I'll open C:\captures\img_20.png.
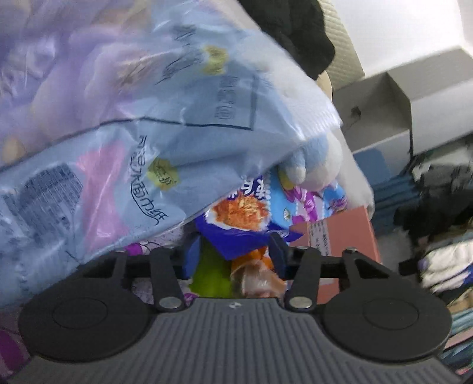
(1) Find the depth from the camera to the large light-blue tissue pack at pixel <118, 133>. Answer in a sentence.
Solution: The large light-blue tissue pack at pixel <118, 133> has a depth from the camera of 11.5 cm.
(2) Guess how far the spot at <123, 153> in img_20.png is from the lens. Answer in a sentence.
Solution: The spot at <123, 153> in img_20.png sits 11.7 cm from the camera.
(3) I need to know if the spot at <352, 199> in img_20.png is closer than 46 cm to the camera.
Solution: no
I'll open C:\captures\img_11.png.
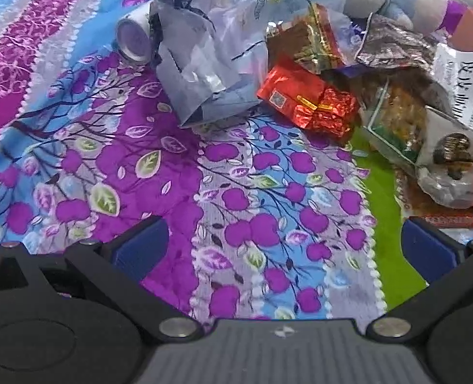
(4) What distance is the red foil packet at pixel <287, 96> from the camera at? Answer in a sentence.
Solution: From the lens, the red foil packet at pixel <287, 96> is about 34.9 cm away.
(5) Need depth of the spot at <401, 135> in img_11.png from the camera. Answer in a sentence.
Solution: The distance between the lens and the spot at <401, 135> in img_11.png is 31.6 cm.
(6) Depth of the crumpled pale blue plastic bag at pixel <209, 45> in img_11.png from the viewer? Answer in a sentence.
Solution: The crumpled pale blue plastic bag at pixel <209, 45> in img_11.png has a depth from the camera of 25.1 cm.
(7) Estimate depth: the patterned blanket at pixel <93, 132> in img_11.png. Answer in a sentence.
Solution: Seen from the camera, the patterned blanket at pixel <93, 132> in img_11.png lies at a depth of 29.3 cm.
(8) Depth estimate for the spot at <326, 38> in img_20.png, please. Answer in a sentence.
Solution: The spot at <326, 38> in img_20.png lies at roughly 58.0 cm from the camera.
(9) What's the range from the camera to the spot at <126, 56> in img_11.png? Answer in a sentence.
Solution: The estimated depth of the spot at <126, 56> in img_11.png from the camera is 37.3 cm.
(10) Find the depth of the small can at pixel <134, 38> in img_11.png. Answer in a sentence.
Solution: The range from the camera to the small can at pixel <134, 38> in img_11.png is 35.4 cm.
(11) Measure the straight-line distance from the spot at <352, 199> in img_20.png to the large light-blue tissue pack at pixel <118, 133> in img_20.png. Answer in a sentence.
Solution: The direct distance between the spot at <352, 199> in img_20.png and the large light-blue tissue pack at pixel <118, 133> in img_20.png works out to 83.5 cm.
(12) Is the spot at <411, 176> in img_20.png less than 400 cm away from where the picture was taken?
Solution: yes
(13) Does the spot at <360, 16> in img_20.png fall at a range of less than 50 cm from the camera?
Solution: no
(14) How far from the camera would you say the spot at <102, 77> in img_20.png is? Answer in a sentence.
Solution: The range from the camera to the spot at <102, 77> in img_20.png is 8.6 cm.
